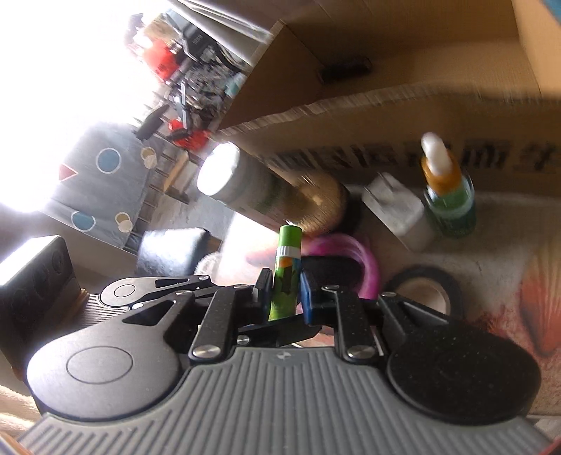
Find the depth of the green tube at (286, 266). Use m. Just the number.
=> 0.14
What is the depth value of the point at (439, 323)? Use m. Just the number.
=> 0.07
From this vantage point, how far off is the point at (163, 29)? Use m. Just the number.
=> 1.81
